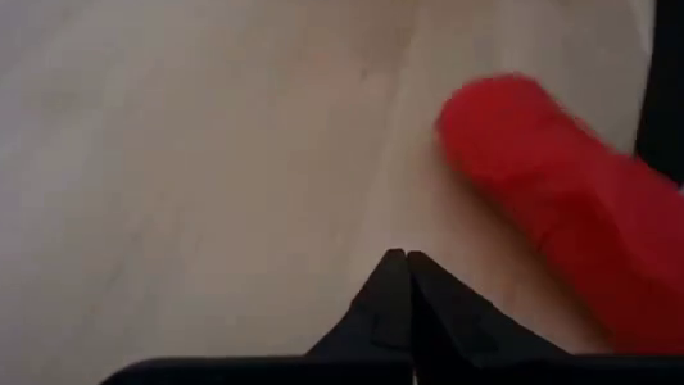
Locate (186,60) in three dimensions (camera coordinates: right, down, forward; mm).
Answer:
(-61, -52, 169)

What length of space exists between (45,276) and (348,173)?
9.2 cm

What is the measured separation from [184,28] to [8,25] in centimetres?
6.2

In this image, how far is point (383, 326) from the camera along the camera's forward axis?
6.5cm

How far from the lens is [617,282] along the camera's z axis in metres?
0.107

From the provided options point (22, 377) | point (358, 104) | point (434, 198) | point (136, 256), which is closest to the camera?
point (22, 377)

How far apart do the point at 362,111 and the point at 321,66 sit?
0.030 metres

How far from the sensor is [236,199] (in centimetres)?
13.6

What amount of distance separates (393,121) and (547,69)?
95 mm

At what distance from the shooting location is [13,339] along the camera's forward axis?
10.5 cm

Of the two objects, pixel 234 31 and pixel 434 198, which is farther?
pixel 234 31

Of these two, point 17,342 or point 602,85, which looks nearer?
point 17,342

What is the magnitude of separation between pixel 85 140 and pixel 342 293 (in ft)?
0.320

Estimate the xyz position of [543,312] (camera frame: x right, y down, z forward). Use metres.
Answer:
(0.064, 0.038, 0.126)

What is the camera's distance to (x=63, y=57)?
161 millimetres

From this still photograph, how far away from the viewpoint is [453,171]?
0.155 meters

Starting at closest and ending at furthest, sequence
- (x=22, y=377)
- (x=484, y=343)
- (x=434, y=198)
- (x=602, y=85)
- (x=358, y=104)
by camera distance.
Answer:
1. (x=484, y=343)
2. (x=22, y=377)
3. (x=434, y=198)
4. (x=358, y=104)
5. (x=602, y=85)

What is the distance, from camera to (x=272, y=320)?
11.5 centimetres

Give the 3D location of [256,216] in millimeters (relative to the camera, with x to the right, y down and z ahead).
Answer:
(-27, 8, 133)

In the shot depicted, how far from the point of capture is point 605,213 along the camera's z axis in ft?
0.355

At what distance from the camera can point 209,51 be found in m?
0.174

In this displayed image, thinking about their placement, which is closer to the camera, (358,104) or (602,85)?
(358,104)
